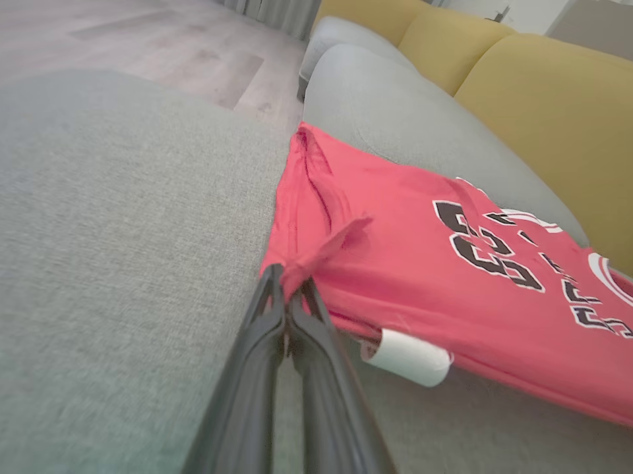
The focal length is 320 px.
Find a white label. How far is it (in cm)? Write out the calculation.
Position in the image: (407, 358)
Opposite edges: (397, 375), (412, 337)
Size in pixels = sqrt((412 - 397)^2 + (375 - 337)^2) = 41 px
Actual size: about 1.5 cm
Distance = focal length * actual size / size in pixels = 320 * 1.5 / 41 = 11.7 cm
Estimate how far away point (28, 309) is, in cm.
12.0
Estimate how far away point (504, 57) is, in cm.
117.2
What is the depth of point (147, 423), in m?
0.107
